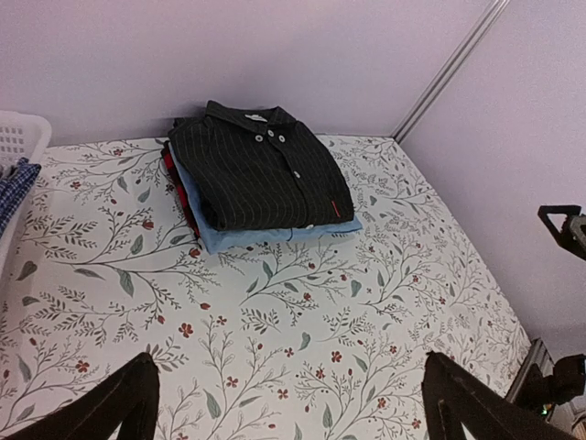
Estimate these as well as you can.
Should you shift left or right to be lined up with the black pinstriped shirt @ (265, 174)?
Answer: Left, as far as I can tell.
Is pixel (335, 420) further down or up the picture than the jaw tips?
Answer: Pixel (335, 420) is further down in the picture.
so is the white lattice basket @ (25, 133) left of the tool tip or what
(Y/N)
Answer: Y
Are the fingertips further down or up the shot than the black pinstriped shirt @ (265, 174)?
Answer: In the shot, the fingertips appear further down.
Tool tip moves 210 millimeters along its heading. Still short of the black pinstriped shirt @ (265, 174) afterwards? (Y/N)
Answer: Y
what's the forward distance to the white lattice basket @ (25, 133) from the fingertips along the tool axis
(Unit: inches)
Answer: About 9 inches, forward only.
